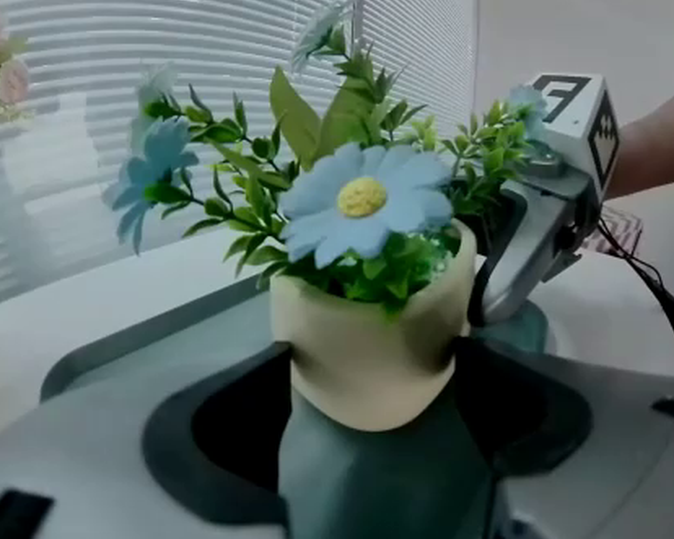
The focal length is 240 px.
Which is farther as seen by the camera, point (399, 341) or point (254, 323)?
point (254, 323)

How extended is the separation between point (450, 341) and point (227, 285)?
0.663 feet

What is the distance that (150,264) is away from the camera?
29.4cm

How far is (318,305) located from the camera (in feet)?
0.27

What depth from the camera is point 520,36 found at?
29.35 inches

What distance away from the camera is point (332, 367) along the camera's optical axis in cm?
9.0

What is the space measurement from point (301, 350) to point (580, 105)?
0.20m

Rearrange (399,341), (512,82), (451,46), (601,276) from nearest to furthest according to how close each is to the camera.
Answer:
(399,341)
(601,276)
(451,46)
(512,82)

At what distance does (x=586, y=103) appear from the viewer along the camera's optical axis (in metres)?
0.08

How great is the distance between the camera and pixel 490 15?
0.75 meters

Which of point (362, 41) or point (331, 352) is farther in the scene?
point (362, 41)

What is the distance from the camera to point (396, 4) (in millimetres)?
460

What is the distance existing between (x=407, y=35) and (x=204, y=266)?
878 millimetres

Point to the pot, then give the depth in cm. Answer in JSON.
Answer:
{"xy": [370, 357], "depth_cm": 9.2}

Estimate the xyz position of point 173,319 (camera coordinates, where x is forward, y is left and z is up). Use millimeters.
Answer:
(198, 140, -46)

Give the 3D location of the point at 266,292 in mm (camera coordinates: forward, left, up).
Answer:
(244, 70, -23)

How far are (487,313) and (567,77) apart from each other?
0.18 meters

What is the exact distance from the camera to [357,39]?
1.468 feet
